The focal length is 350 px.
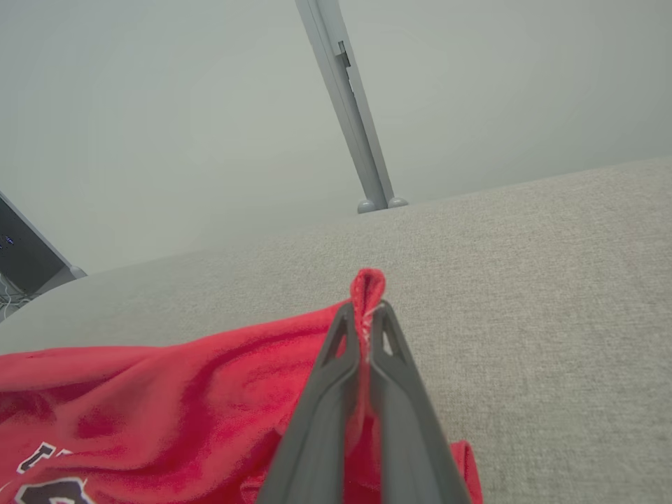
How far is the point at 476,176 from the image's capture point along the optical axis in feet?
1.959

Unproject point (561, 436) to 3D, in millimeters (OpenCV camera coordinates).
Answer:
(89, 73, 125)

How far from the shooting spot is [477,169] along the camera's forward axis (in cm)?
59.0

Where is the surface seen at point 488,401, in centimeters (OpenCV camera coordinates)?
(6.9, 6.7, 14.7)

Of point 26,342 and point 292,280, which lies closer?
point 292,280

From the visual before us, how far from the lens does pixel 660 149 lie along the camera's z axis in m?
0.482

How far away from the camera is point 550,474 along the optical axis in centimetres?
11.7

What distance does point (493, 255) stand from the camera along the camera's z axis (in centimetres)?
22.9

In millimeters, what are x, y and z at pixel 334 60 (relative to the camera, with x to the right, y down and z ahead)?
(-2, -307, 578)

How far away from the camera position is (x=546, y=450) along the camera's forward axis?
0.123 m

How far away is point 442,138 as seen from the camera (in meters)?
0.580

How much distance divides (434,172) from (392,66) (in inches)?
7.16

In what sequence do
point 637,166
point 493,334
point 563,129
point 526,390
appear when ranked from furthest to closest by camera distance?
point 563,129 > point 637,166 > point 493,334 > point 526,390

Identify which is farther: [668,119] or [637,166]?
[668,119]

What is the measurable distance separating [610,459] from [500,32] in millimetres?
535

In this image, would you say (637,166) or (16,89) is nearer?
(637,166)

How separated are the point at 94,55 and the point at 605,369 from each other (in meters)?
0.901

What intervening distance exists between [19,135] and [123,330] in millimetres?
845

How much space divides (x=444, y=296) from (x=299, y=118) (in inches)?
20.84

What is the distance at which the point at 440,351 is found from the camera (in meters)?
0.178

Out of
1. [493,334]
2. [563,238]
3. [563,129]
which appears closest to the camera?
[493,334]

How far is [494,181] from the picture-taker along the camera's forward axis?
59.0cm

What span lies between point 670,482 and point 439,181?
565 millimetres
